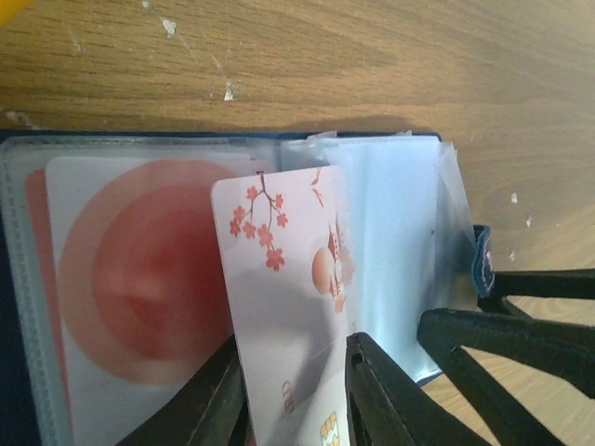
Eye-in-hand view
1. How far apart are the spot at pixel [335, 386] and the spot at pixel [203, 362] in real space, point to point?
About 1.5 inches
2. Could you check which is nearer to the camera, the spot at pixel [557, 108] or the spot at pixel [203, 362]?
The spot at pixel [203, 362]
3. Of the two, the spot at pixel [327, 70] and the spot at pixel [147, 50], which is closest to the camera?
The spot at pixel [147, 50]
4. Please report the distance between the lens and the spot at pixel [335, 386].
About 4.1 inches
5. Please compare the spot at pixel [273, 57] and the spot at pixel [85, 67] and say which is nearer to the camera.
The spot at pixel [85, 67]
